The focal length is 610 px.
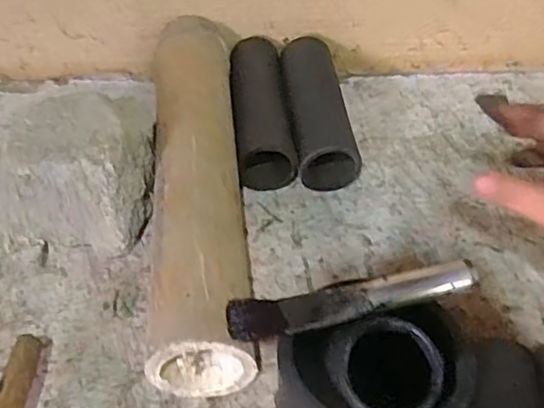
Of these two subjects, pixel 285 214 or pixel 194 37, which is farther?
pixel 194 37

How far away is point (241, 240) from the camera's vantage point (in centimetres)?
45.1

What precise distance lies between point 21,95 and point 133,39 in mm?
137

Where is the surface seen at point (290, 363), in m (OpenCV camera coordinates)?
(0.010, 0.084, 0.320)

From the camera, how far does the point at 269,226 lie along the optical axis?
1.732 feet

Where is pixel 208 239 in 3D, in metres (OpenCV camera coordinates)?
(-0.045, 0.025, 0.427)

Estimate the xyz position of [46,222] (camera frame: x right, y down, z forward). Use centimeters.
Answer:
(-18.3, 1.5, 49.1)

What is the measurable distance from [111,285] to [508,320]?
30.9cm

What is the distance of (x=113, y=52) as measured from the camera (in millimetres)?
660

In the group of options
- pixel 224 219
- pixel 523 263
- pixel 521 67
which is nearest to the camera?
pixel 224 219

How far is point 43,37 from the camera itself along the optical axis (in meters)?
0.65

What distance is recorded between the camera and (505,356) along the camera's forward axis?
0.38 m

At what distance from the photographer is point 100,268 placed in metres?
0.50

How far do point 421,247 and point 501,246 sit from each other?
0.221ft

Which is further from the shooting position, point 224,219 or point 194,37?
point 194,37

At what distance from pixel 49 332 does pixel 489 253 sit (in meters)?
0.35

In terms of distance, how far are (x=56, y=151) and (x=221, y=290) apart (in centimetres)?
17.4

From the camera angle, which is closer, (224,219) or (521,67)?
(224,219)

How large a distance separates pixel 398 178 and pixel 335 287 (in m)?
0.24

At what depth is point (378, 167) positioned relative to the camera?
574 mm

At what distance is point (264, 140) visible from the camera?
1.743 ft

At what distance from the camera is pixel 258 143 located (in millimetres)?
531

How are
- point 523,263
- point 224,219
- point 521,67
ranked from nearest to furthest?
point 224,219, point 523,263, point 521,67
